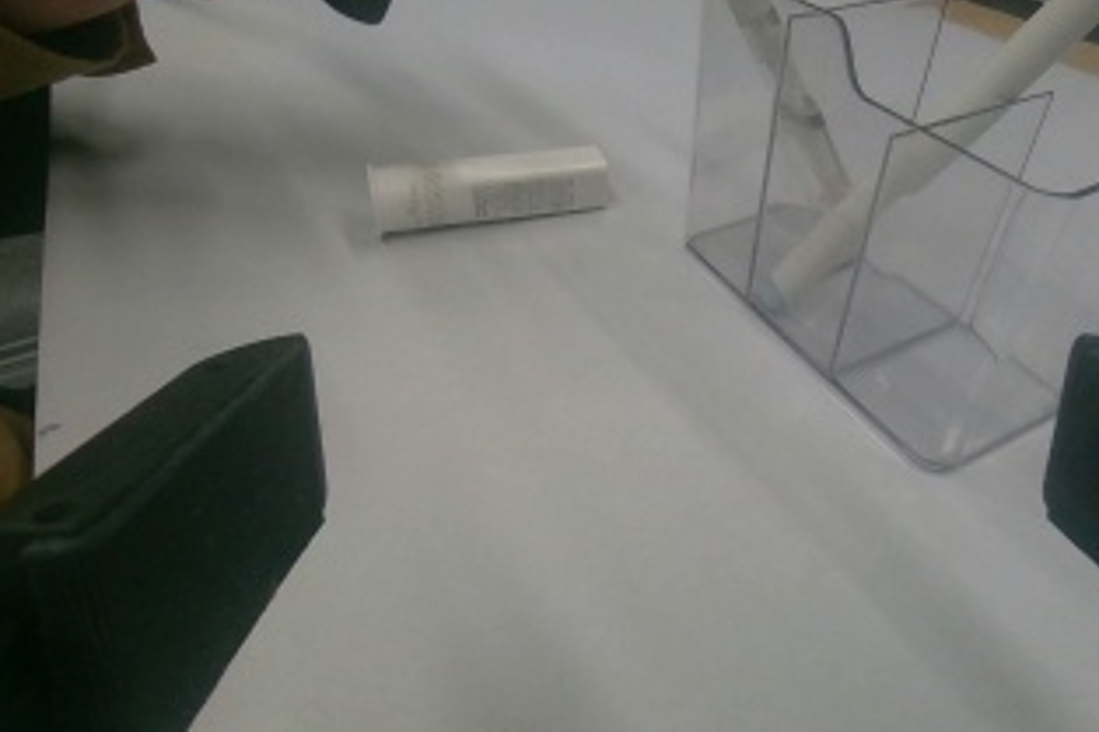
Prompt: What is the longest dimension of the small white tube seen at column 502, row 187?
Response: 87 millimeters

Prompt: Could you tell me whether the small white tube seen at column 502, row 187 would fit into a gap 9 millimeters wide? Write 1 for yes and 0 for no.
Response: 0

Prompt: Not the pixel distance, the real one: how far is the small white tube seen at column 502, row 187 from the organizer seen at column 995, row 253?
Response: 174 millimeters

